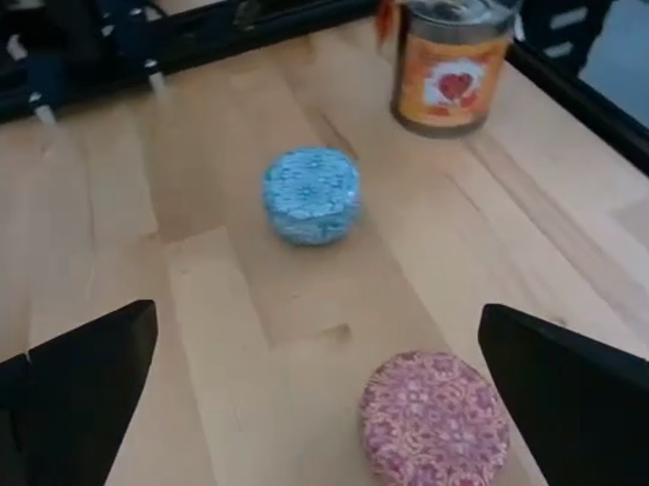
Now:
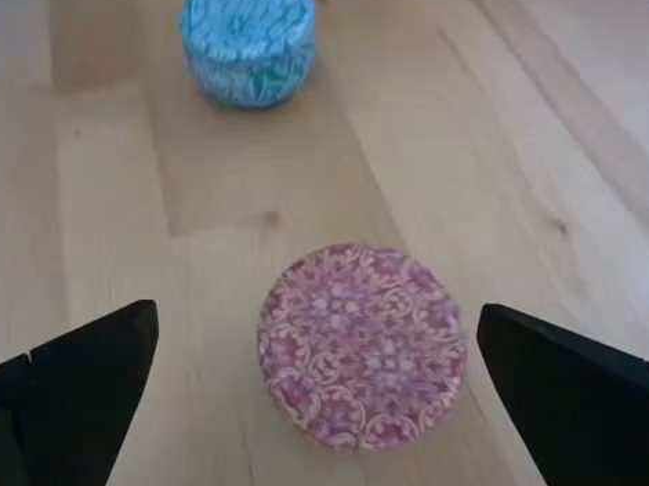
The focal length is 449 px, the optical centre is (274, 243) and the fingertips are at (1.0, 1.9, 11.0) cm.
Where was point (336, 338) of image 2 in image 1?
[416, 420]
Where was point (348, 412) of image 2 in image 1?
[434, 472]
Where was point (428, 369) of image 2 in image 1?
[483, 438]
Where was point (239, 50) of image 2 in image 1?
[311, 210]
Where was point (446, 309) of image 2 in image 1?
[489, 394]
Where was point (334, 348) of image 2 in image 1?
[417, 427]
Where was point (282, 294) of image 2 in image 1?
[375, 391]
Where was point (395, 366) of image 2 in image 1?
[460, 437]
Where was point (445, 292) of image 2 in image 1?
[486, 381]
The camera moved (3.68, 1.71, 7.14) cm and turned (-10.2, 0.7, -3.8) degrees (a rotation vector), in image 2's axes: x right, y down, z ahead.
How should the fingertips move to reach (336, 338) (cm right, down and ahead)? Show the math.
Match in image 1: (416, 420)
Lens distortion: small
Corrected for the turn = (416, 420) rotated by (10.2, -0.7, 3.8) degrees = (394, 341)
Parallax in x = 394 - 336 = 58 px
Pixels from centre = 394 - 274 = 120 px
Depth = (focal length · move right - pixels from centre · move ahead) / parallax = (449 · 3.68 - 120 · 7.14) / 58 = (1652.32 - 856.8) / 58 = 795.52 / 58 = 13.7 cm
Right of the camera = (x - centre x) · depth / focal length = (336 - 274) · 13.7 / 449 = 1.9 cm
Down from the camera = (y - centre y) · depth / focal length = (338 - 243) · 13.7 / 449 = 2.9 cm
From the fingertips = (right, down, depth) - fingertips = (1.9, 2.9, 13.7) - (1.0, 1.9, 11.0) = (0.9, 1.0, 2.7) cm
Between the fingers? no
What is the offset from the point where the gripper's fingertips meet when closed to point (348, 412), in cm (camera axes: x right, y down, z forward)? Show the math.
Match in image 1: (434, 472)
Lens distortion: small
Corrected for the turn = (434, 472) rotated by (10.2, -0.7, 3.8) degrees = (405, 387)
Parallax in x = 405 - 348 = 57 px
Pixels from centre = 405 - 274 = 131 px
Depth = (focal length · move right - pixels from centre · move ahead) / parallax = (449 · 3.68 - 131 · 7.14) / 57 = (1652.32 - 935.34) / 57 = 716.98 / 57 = 12.6 cm
Right of the camera = (x - centre x) · depth / focal length = (348 - 274) · 12.6 / 449 = 2.1 cm
Down from the camera = (y - centre y) · depth / focal length = (412 - 243) · 12.6 / 449 = 4.7 cm
From the fingertips = (right, down, depth) - fingertips = (2.1, 4.7, 12.6) - (1.0, 1.9, 11.0) = (1.1, 2.8, 1.6) cm
Between the fingers? no
